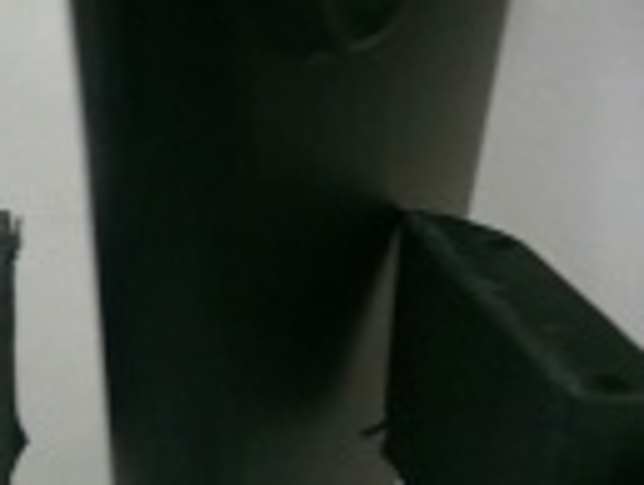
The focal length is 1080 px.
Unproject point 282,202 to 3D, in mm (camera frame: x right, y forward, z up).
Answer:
(-3, 76, 3)

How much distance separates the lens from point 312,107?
7.7 centimetres

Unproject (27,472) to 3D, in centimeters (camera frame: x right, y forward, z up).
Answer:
(-5.0, 17.8, -3.9)

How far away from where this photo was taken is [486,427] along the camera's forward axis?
0.285ft

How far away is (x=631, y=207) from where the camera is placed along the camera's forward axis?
24.6cm

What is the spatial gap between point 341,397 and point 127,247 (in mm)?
36

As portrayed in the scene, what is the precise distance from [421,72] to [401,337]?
0.078ft

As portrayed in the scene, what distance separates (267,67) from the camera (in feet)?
0.225

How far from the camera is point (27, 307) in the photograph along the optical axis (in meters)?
0.198

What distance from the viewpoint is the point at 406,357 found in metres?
0.101

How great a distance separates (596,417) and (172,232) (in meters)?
0.030

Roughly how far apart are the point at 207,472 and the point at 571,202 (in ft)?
0.575

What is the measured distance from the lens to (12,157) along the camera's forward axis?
22.1 cm

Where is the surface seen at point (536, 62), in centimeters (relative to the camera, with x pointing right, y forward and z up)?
(5.0, 27.1, 4.3)

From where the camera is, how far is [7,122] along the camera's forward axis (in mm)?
227

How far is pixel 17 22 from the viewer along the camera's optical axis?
24.8cm
